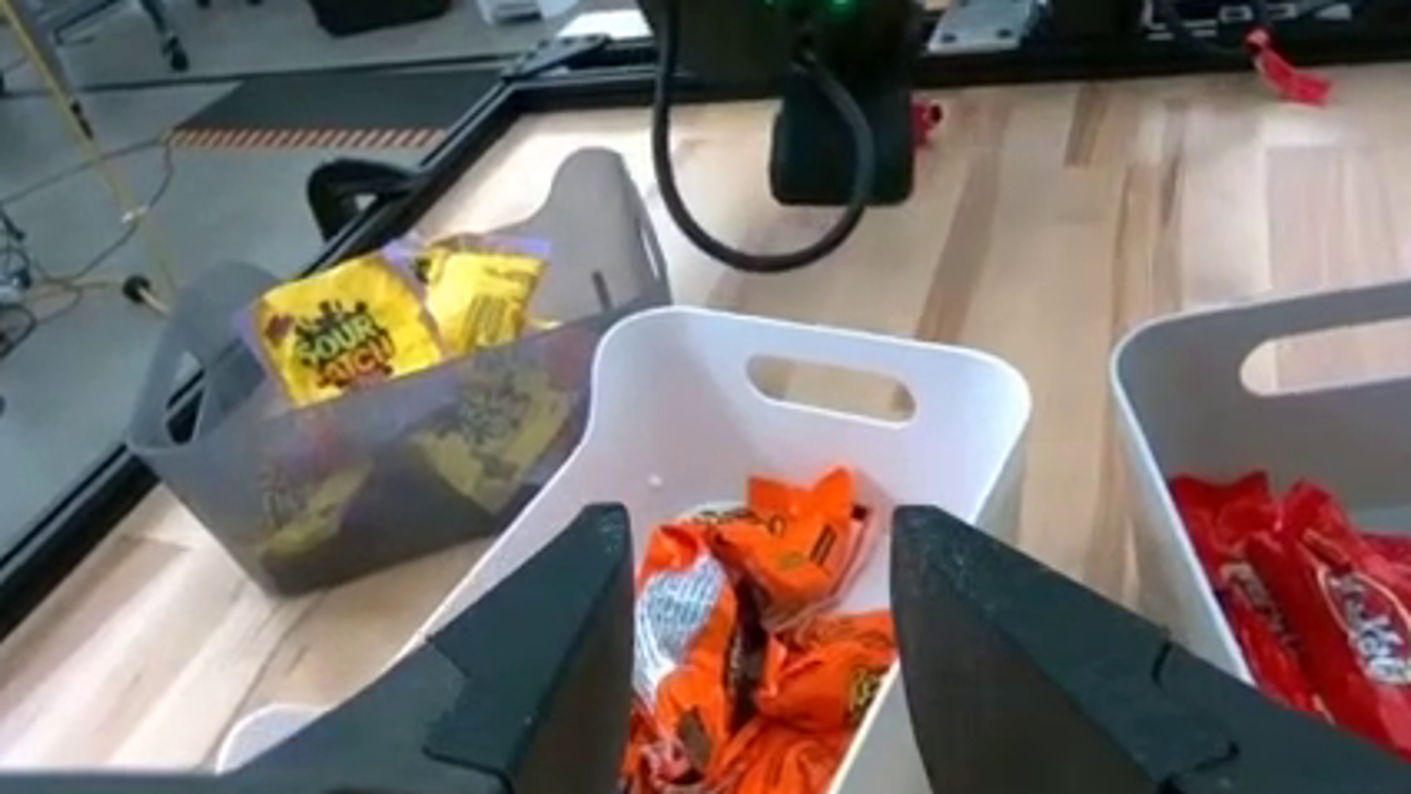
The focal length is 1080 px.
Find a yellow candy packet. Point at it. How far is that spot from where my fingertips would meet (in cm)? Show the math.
Where the fingertips would meet: at (766, 550), depth ≈ 11.0 cm
Yellow candy packet: at (343, 333), depth ≈ 41.5 cm
Ahead = object depth - fingertip depth = 41.5 - 11.0 = 30.5 cm
Right of the fingertips ≈ -13.5 cm
Down from the fingertips ≈ -3.0 cm
Straight-line distance = √(ahead² + right² + down²) = √(30.5² + (-13.5)² + (-3.0)²) = 33.5 cm
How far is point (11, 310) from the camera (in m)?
2.86
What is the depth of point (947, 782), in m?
0.09
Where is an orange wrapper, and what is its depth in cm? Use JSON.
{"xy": [785, 539], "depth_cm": 32.0}
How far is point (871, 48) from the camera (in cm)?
45.5
